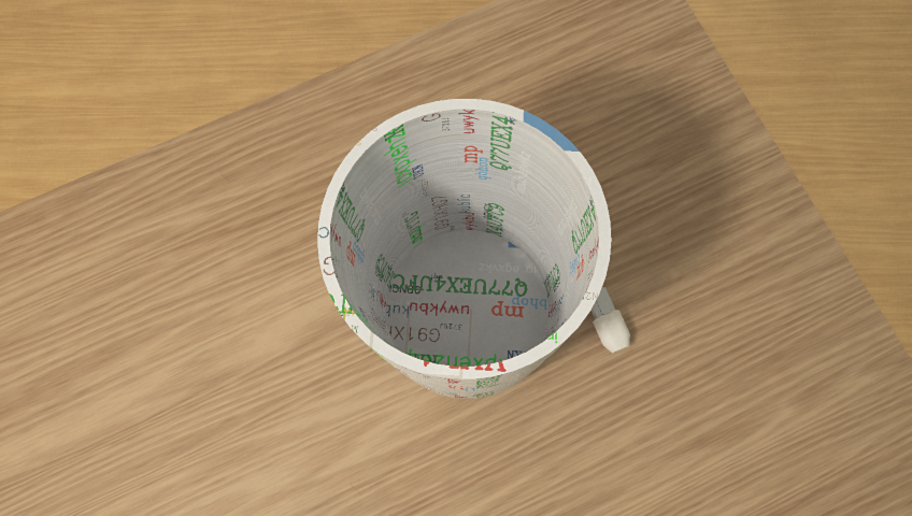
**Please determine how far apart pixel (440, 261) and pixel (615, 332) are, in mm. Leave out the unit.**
108

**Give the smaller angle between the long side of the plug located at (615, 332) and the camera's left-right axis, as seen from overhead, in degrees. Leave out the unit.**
69

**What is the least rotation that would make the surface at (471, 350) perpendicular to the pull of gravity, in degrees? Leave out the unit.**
0

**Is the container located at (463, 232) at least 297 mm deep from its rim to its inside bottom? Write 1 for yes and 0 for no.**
0

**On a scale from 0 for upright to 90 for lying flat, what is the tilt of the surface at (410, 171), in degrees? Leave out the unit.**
3

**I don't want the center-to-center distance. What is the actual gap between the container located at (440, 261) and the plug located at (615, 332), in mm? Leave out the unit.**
17

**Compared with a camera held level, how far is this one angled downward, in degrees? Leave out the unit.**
74

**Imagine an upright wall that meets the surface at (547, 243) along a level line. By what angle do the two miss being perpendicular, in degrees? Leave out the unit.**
87

